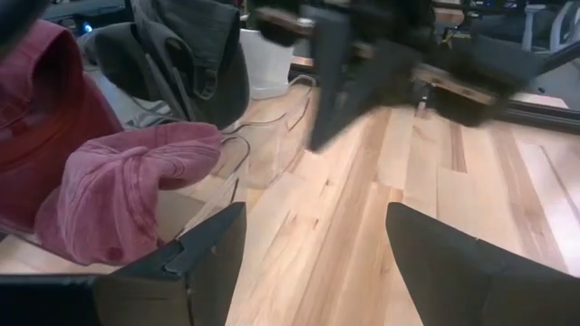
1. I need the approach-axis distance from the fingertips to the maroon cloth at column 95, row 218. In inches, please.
2.8 in
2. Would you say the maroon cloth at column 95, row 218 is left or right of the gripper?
Left
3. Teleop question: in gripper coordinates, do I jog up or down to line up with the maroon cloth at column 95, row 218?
Down
